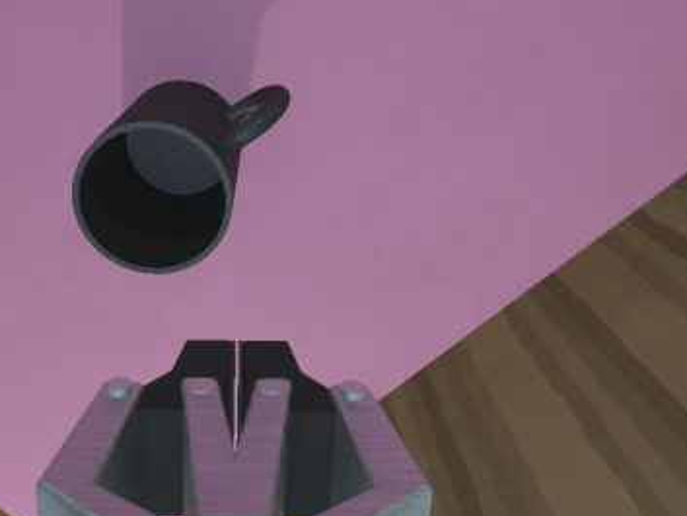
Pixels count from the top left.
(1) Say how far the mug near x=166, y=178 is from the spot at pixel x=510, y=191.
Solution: roughly 20.6 cm
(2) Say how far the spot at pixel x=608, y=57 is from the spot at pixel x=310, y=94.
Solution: roughly 16.6 cm
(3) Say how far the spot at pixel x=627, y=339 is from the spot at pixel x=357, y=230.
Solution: roughly 48.8 cm
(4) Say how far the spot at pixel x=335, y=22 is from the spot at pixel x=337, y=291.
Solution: roughly 16.5 cm
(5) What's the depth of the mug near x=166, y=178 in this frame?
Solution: Looks like 38.9 cm.
